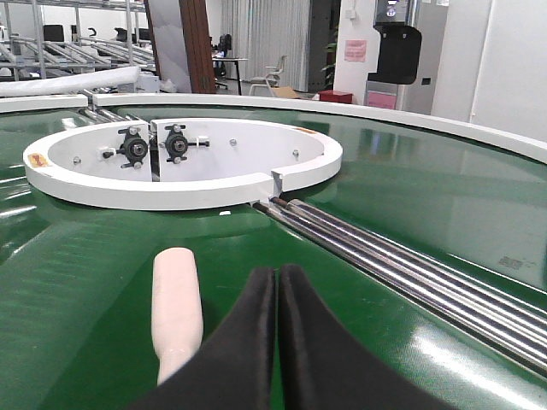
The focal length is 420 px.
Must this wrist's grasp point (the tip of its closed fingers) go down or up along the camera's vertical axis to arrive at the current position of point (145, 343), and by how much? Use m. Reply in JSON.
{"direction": "down", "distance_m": 0.106}

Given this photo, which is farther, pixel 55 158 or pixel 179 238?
pixel 55 158

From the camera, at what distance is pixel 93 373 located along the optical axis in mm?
338

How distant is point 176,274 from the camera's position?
377mm

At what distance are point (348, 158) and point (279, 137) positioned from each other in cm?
20.7

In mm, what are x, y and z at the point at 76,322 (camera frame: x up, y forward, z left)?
(-124, 397, 185)

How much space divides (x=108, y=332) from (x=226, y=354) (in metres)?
0.35

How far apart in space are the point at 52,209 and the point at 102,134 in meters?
0.41

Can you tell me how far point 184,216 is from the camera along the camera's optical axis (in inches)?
24.86

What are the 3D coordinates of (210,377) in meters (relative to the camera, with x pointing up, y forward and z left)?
(-0.030, 0.068, 0.010)

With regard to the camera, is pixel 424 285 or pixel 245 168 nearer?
pixel 424 285

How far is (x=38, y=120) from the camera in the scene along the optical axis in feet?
4.07

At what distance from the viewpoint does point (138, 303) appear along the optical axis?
1.404ft

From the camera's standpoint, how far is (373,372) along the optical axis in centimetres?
6.9

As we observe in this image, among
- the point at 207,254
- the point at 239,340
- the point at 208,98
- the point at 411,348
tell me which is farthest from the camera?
the point at 208,98

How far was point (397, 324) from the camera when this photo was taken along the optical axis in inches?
16.30

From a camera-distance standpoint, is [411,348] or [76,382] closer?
[76,382]

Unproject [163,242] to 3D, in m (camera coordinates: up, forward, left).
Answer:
(-0.068, 0.553, 0.145)

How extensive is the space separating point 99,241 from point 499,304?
0.48 meters

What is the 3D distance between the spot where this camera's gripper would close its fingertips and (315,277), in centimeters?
38.0

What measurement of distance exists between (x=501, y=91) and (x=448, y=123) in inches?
91.32

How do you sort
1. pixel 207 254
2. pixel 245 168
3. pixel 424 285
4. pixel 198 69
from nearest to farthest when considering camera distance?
1. pixel 424 285
2. pixel 207 254
3. pixel 245 168
4. pixel 198 69

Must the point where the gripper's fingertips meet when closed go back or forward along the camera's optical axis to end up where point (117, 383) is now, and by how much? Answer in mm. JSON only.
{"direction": "forward", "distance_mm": 208}

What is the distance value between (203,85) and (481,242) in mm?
1729

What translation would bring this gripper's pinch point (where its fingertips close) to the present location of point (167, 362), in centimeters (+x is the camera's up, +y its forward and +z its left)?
(-8.1, 15.1, 6.9)

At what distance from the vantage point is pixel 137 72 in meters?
1.93

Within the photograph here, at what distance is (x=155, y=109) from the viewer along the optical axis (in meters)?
1.54
